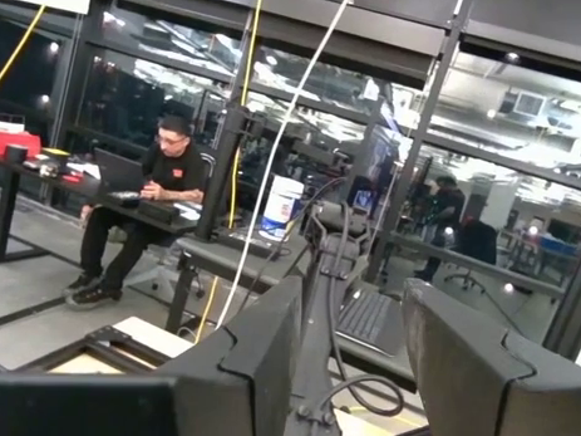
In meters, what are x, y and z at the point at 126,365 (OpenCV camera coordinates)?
(-0.304, 0.272, 0.762)

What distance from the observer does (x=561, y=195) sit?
10.000 ft

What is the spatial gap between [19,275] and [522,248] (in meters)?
3.697

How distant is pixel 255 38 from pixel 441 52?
4.869 ft

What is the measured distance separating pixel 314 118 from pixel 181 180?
155.2 cm

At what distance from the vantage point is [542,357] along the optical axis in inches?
2.44

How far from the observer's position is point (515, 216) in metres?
3.144

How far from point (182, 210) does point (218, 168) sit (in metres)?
1.260

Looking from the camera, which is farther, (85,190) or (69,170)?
(69,170)

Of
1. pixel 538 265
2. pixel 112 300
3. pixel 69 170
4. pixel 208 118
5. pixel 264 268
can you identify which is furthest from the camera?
pixel 208 118

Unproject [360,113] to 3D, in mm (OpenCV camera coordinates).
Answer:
(590, -871, 3385)

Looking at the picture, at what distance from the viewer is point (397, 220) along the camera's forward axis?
131.49 inches

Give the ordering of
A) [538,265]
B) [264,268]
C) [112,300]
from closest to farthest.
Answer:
1. [264,268]
2. [112,300]
3. [538,265]

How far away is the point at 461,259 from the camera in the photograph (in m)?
3.253

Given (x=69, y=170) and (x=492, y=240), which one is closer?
(x=69, y=170)

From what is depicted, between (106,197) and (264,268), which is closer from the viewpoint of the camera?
(264,268)

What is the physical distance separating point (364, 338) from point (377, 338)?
5.1 centimetres

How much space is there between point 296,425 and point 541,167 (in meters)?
3.392

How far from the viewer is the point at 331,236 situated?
53.4 cm

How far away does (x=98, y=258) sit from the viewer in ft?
9.212

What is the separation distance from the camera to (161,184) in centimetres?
232.7

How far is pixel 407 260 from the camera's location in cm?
335.2

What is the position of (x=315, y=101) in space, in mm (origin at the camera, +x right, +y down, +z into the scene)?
(217, -995, 3473)
